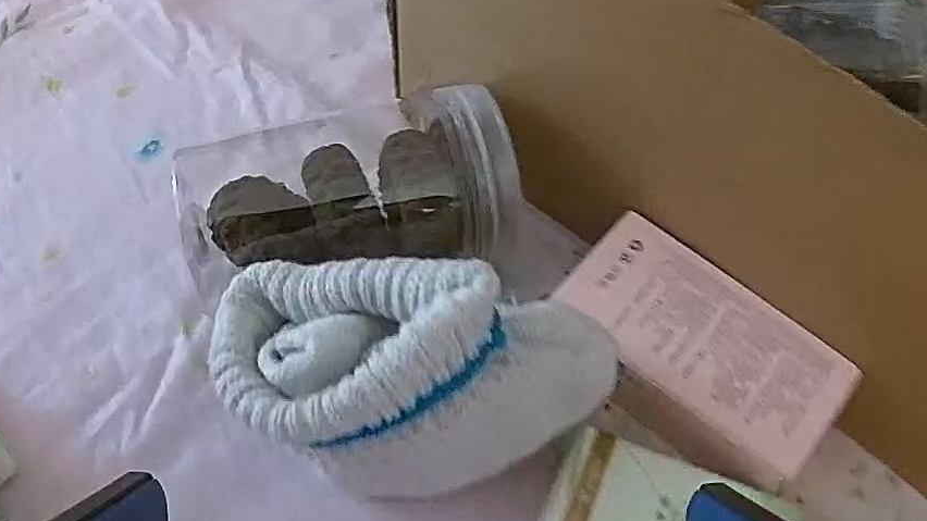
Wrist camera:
Input: Suppose the photo fades out column by column, beginning on the left. Is the pink box @ (719, 374) gone before the middle of the picture?
Output: no
Input: Suppose you trimmed away the left half of the picture. Would most of the pink box @ (719, 374) remain?
Output: yes
